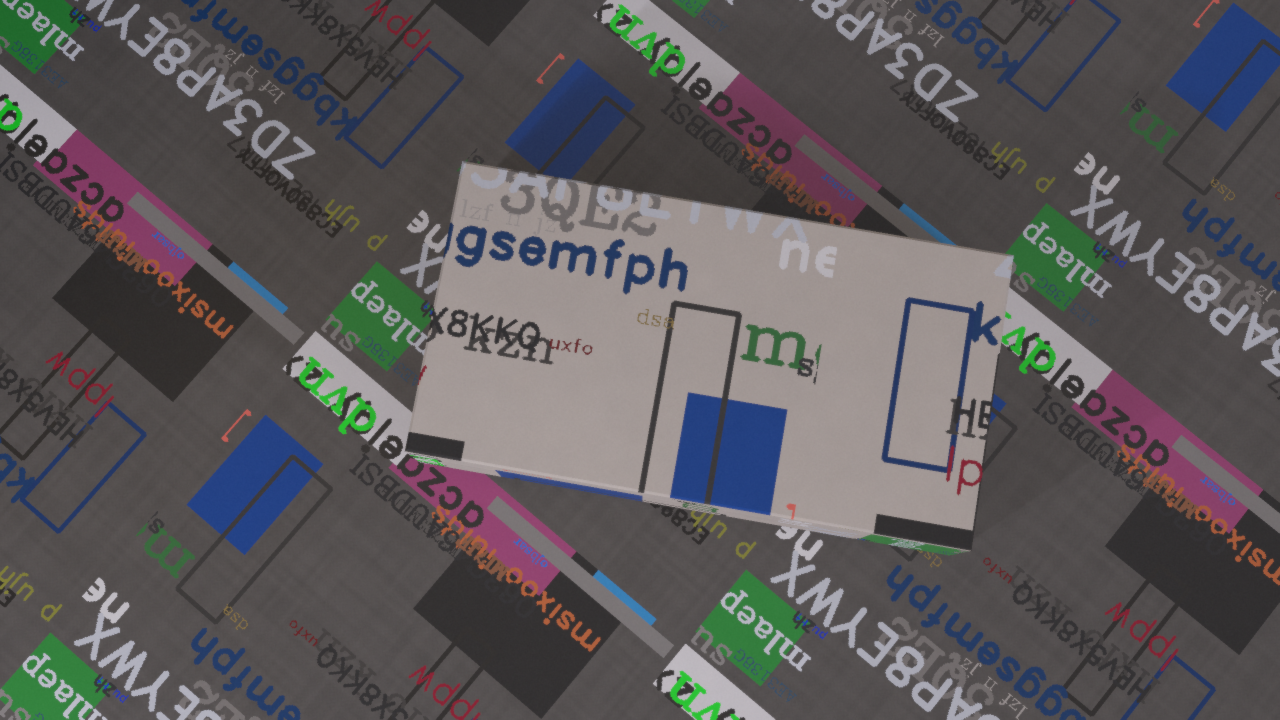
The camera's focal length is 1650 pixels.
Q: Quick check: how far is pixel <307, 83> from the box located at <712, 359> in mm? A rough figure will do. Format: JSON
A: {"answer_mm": 170}
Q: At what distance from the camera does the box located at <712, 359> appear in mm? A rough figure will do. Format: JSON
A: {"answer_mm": 499}
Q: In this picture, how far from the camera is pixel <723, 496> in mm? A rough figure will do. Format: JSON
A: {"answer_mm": 493}
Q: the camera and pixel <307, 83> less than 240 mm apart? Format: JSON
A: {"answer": false}
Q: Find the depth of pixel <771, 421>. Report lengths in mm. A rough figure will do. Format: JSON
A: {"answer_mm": 497}
